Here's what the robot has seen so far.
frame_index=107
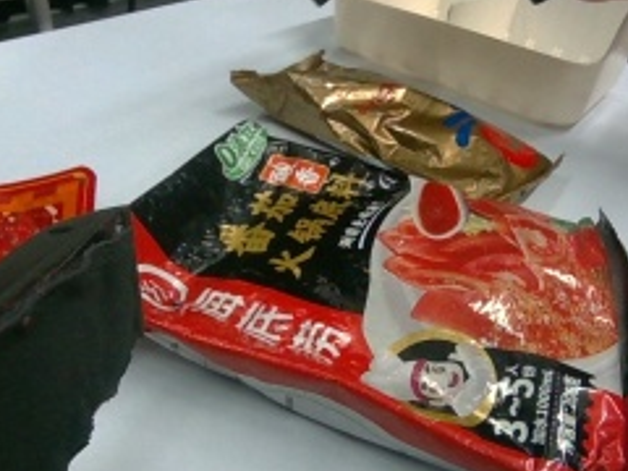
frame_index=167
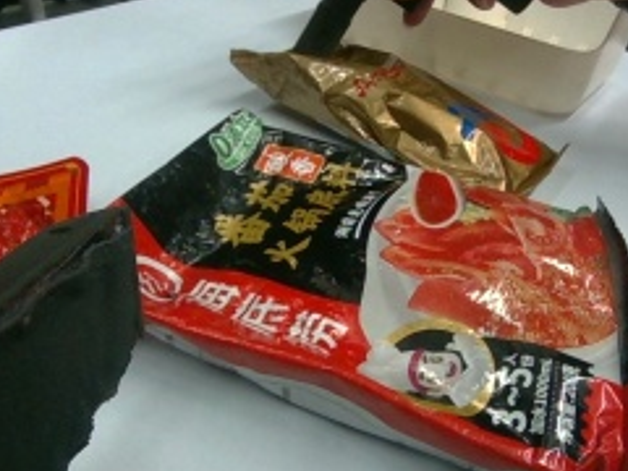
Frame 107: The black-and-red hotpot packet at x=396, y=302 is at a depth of 204 millimeters.
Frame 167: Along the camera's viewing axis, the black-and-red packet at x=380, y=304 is 199 millimeters out.
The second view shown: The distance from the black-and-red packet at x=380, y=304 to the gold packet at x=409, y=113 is 148 millimeters.
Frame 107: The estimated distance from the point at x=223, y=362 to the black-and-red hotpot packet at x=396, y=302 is 63 millimeters.
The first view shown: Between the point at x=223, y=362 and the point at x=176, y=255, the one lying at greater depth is the point at x=176, y=255.
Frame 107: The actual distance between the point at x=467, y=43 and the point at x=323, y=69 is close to 109 millimeters.
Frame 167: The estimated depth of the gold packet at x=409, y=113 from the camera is 311 millimeters.
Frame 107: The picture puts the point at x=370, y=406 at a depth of 169 millimeters.
